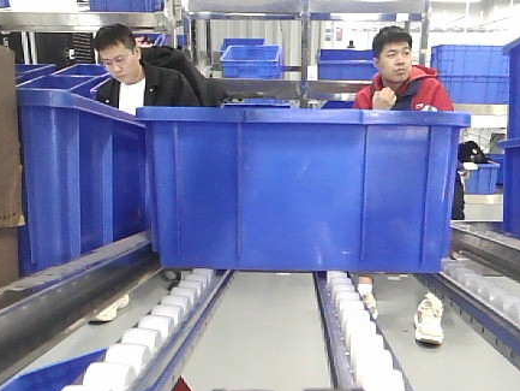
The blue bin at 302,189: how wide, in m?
About 0.176 metres, judging by the image.
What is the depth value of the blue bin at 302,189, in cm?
64.4 centimetres.
